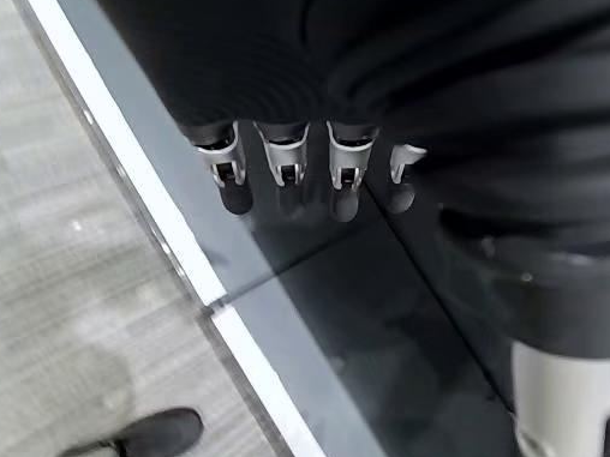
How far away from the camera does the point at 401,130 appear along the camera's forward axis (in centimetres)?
7.0

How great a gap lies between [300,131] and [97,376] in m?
0.554

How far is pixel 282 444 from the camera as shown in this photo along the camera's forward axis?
0.584m

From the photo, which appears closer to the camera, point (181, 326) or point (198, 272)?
point (198, 272)

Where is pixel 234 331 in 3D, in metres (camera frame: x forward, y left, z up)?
(0.484, 0.090, -0.135)

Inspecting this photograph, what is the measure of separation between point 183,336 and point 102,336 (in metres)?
0.110

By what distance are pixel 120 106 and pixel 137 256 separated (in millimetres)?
226

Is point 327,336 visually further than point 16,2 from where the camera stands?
No

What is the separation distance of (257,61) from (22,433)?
2.080ft

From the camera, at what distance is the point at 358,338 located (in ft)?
1.752

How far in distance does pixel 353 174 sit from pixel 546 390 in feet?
0.381

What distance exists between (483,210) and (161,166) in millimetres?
527

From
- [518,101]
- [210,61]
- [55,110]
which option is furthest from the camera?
[55,110]

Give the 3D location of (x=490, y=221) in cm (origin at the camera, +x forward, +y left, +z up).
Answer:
(5.9, -3.0, 0.1)

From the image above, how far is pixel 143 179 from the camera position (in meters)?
0.527

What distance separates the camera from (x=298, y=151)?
163 millimetres

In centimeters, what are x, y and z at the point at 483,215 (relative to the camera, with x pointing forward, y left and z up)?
(6.0, -3.0, 0.2)

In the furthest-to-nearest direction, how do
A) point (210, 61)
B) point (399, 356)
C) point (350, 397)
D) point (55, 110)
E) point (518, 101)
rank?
point (55, 110), point (399, 356), point (350, 397), point (210, 61), point (518, 101)

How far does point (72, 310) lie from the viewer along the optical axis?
0.573 m

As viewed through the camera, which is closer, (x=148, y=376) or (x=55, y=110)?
(x=148, y=376)

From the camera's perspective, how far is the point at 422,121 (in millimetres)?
64

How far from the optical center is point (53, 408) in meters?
0.520

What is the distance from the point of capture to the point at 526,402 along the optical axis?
0.063m
